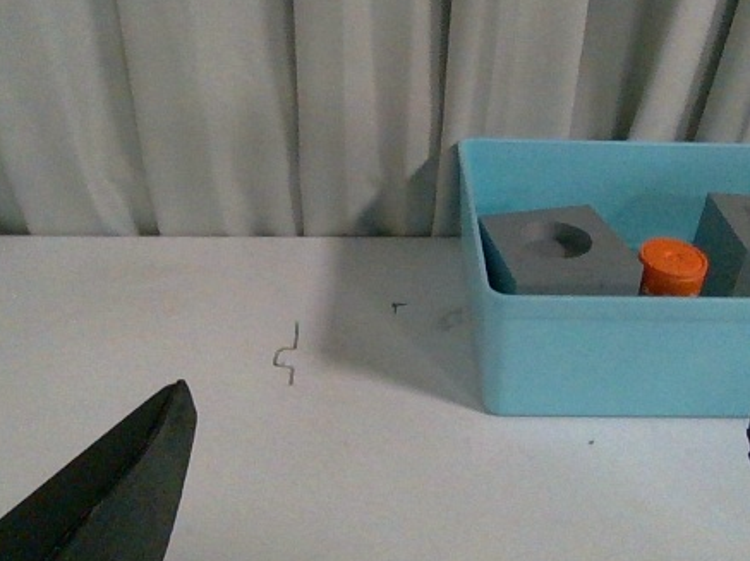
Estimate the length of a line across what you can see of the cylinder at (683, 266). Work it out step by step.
True size ≈ 4.1 cm
Edges: (644, 266), (707, 266)
Size in pixels = 707 - 644 = 63 px
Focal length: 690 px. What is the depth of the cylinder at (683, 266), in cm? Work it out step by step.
Distance = focal length * true size / size in pixels = 690 * 4.1 / 63 = 44.9 cm
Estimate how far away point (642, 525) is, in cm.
38.4
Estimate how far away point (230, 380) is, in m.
0.48
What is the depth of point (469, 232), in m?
0.49
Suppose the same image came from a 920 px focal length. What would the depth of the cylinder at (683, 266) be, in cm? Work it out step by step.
Distance = focal length * true size / size in pixels = 920 * 4.1 / 63 = 59.9 cm
